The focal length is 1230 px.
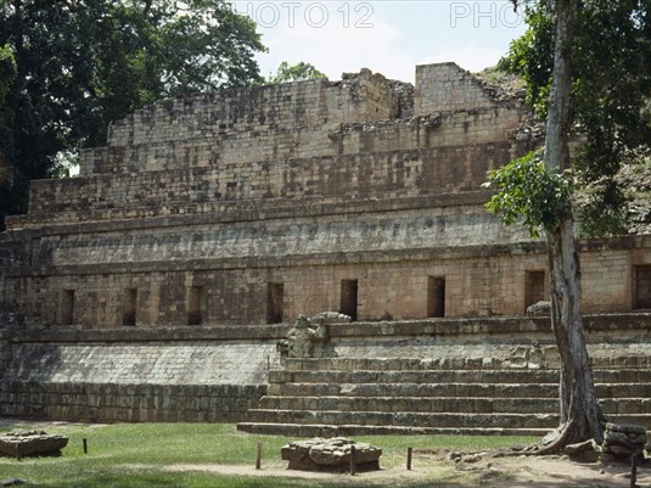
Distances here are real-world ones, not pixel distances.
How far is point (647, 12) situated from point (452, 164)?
767 cm

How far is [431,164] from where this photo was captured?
2553 cm

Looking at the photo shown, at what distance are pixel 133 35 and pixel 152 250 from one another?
45.8 ft

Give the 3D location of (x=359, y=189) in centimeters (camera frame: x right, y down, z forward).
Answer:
(73, -117, 2622)

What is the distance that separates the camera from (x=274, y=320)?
2513cm

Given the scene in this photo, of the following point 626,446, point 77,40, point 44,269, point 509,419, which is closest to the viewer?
point 626,446

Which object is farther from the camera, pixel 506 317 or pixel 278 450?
pixel 506 317

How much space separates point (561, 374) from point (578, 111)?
4192mm

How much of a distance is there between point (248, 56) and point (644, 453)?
1370 inches

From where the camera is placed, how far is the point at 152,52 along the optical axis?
40.5 m

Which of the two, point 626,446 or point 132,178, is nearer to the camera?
point 626,446

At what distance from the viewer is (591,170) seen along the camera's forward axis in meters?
19.1

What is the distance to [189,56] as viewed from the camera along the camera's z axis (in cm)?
4578

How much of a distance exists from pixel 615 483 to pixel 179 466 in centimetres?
555

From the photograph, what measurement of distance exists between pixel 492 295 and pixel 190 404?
5975 millimetres

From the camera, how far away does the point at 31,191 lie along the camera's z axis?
100 ft

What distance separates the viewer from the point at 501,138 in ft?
86.0

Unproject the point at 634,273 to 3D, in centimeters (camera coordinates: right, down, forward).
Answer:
(534, 50, 2120)

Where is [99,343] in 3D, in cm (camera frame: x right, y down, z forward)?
(-482, 213, 2616)

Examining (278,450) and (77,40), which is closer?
(278,450)

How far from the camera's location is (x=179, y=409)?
23.1 metres

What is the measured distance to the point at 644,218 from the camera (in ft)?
71.0

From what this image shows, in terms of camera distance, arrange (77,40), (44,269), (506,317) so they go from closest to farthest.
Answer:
(506,317)
(44,269)
(77,40)
